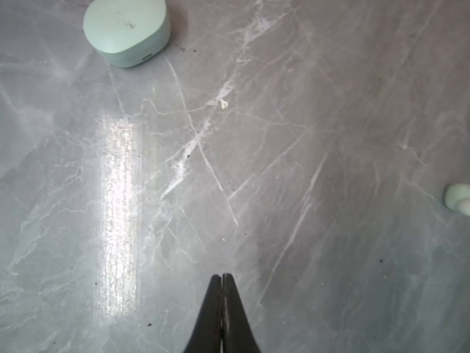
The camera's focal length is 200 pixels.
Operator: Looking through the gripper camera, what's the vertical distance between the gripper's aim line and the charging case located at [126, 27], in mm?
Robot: up: 108
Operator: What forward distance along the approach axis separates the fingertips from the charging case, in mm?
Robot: 100
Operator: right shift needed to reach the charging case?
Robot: No.
